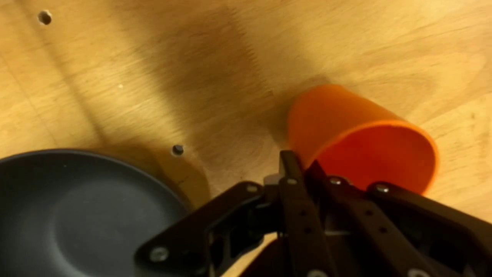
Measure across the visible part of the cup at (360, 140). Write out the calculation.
Actual span ≈ 10.1 cm
Edges: (288, 114), (436, 169)
Span in pixels = √((436 − 288)² + (169 − 114)²) = 158 px
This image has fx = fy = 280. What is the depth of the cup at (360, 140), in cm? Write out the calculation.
Distance = focal length × actual span ÷ span in pixels = 280 × 10.1 ÷ 158 = 17.9 cm
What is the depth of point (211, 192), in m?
0.237
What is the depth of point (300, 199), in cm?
10.7
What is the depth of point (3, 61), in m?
0.203
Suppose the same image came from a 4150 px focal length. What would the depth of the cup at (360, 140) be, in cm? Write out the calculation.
Distance = focal length × actual span ÷ span in pixels = 4150 × 10.1 ÷ 158 = 265.3 cm
